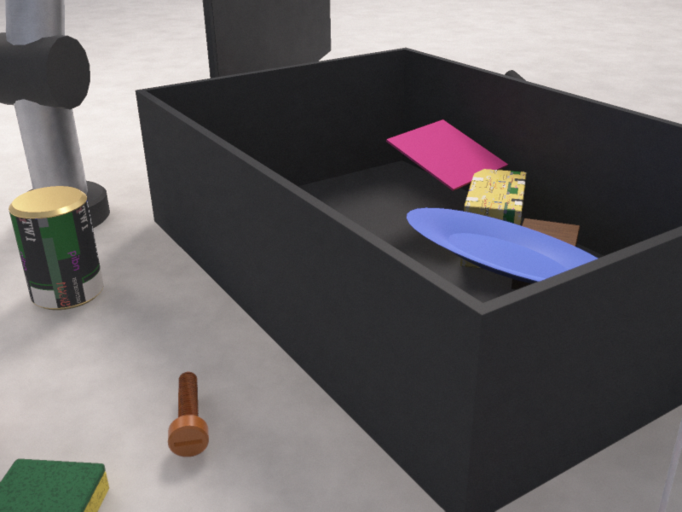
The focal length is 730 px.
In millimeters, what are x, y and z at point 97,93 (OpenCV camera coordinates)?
(-502, -335, 1507)

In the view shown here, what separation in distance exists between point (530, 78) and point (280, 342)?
1089 mm

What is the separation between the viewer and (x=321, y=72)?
982 millimetres

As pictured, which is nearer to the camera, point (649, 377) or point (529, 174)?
point (649, 377)

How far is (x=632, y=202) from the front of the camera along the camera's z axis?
779 mm

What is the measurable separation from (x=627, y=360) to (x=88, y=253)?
51.8cm

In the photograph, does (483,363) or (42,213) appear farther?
(42,213)

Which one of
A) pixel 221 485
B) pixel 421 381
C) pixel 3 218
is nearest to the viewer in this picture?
pixel 421 381

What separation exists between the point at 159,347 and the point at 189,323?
0.150ft

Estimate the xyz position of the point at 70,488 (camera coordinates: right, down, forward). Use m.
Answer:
(-0.184, 0.158, 0.498)

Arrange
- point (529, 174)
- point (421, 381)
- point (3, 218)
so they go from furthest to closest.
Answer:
point (3, 218), point (529, 174), point (421, 381)

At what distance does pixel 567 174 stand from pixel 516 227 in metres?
0.142

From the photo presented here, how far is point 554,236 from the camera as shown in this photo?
0.748 m

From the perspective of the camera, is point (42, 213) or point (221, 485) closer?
point (221, 485)

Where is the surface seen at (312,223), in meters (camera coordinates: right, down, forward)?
(-0.022, -0.025, 0.563)

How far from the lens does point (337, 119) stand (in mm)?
1024

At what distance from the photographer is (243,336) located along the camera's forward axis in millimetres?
703

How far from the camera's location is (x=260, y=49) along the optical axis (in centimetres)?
108.5

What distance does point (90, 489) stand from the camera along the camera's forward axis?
498 mm

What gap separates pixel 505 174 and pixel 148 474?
0.528 metres

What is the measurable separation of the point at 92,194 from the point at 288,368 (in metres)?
0.427

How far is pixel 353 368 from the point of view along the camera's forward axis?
56.8 cm

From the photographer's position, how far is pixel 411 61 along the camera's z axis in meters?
1.036
